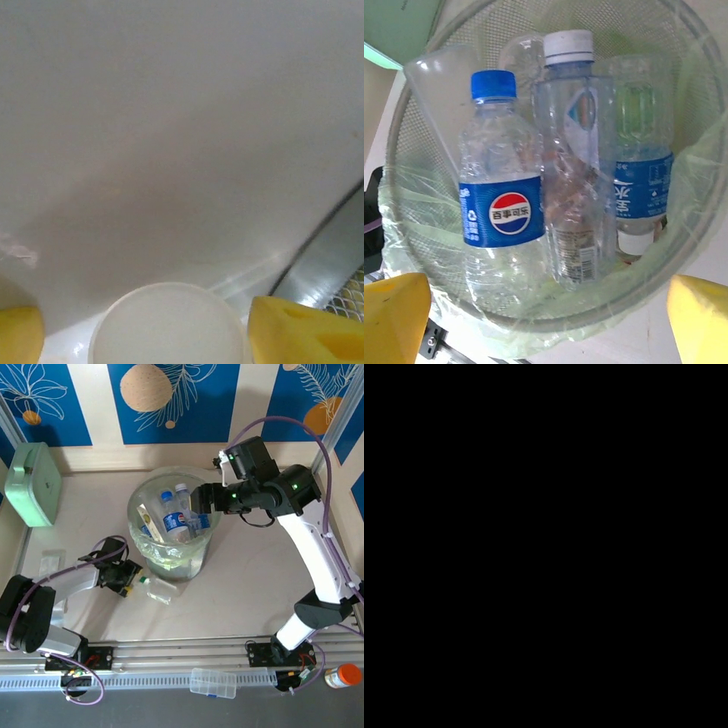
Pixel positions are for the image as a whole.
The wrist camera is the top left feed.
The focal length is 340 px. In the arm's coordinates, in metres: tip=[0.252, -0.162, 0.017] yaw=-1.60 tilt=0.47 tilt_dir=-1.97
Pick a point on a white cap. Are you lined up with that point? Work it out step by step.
White cap: at (170, 345)
Going straight down, the gripper lands at: (141, 314)
Error right in the picture ≈ 0.000 m
Error up in the picture ≈ 0.009 m (measured parallel to the ground, though from here the point appears below the landing spot)
Picture right, in the arm's axes = (cos(yaw), sin(yaw)) = (cos(-1.60), sin(-1.60)) = (-0.029, -1.000)
Picture up, in the arm's axes = (-sin(yaw), cos(yaw)) = (1.000, -0.029)
Move = error right × picture right + error up × picture up = 0.000 × (-0.029, -1.000) + 0.009 × (1.000, -0.029) = (0.009, 0.000) m
New position = tip + move = (0.252, -0.162) + (0.009, 0.000) = (0.261, -0.162) m
Distance to move = √(0.009² + 0.000²) = 0.009 m
Lined up (within 0.02 m)? 0.009 < 0.02, so yes
